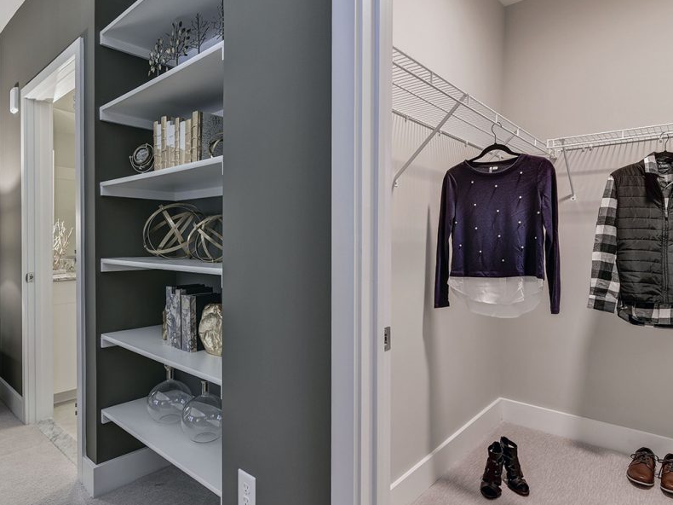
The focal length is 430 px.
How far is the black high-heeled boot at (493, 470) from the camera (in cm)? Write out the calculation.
Edges: (494, 441), (491, 499)
Actual span ≈ 26.5 cm
Span in pixels = √((494 - 491)² + (499 - 441)²) = 58 px
Distance from the camera = focal length × actual span / span in pixels = 430 × 26.5 / 58 = 196.5 cm
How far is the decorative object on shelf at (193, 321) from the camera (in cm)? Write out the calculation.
Edges: (199, 292), (199, 350)
Actual span ≈ 23.0 cm
Span in pixels = 350 - 292 = 58 px
Distance from the camera = focal length × actual span / span in pixels = 430 × 23.0 / 58 = 170.5 cm
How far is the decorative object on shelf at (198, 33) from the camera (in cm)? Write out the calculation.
Edges: (202, 15), (192, 48)
Actual span ≈ 14.2 cm
Span in pixels = √((202 - 192)² + (48 - 15)²) = 34 px
Distance from the camera = focal length × actual span / span in pixels = 430 × 14.2 / 34 = 179.6 cm
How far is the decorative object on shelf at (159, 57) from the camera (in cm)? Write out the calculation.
Edges: (158, 38), (158, 76)
Actual span ≈ 16.4 cm
Span in pixels = 76 - 38 = 38 px
Distance from the camera = focal length × actual span / span in pixels = 430 × 16.4 / 38 = 185.6 cm
